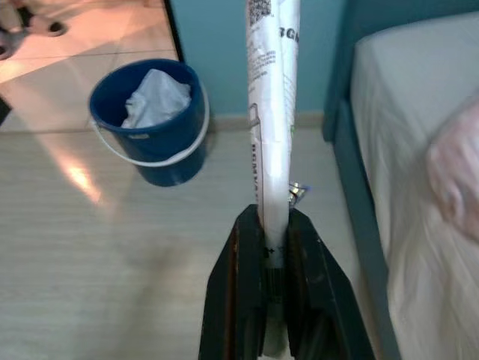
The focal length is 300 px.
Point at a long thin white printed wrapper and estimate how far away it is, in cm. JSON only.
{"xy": [270, 129], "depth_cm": 8.2}
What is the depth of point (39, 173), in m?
1.004
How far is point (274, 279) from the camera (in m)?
0.082
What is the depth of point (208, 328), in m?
0.060
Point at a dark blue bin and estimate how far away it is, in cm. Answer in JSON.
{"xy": [170, 157], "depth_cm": 81.2}
